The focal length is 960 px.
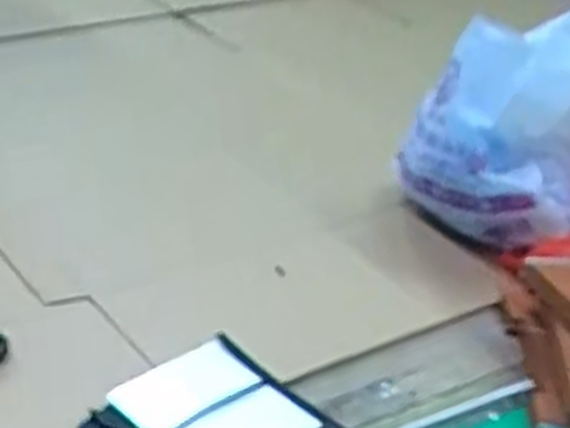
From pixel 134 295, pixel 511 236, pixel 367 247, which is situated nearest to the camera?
pixel 511 236

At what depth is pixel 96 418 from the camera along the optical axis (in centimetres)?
55.5

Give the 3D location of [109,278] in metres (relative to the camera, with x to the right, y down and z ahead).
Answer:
(-0.276, 0.101, 1.494)

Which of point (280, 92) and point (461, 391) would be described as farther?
point (280, 92)

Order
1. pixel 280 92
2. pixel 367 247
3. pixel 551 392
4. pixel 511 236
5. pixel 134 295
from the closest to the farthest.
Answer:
1. pixel 551 392
2. pixel 511 236
3. pixel 367 247
4. pixel 280 92
5. pixel 134 295

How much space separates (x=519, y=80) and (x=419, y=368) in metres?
0.234

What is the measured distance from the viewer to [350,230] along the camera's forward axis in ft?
2.781

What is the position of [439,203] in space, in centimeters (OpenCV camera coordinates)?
(12.4, -0.7, 80.3)

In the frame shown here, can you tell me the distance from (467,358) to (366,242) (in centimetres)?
19.8

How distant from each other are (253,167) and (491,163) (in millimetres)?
733

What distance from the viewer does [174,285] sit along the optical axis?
60.63 inches

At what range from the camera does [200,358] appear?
2.039 ft

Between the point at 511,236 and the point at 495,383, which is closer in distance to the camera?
the point at 495,383

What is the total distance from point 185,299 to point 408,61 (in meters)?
0.510

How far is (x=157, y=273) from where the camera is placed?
1.535m

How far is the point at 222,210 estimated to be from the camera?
1.490m

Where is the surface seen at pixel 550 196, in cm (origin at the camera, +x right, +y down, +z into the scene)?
(19.5, -1.1, 74.8)

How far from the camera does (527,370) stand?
68.7 centimetres

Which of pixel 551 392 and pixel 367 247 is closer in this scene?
pixel 551 392

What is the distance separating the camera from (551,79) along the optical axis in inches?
28.95

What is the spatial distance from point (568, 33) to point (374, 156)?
79.7 centimetres

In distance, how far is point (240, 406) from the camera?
586 mm

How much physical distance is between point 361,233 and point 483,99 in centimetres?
16.6
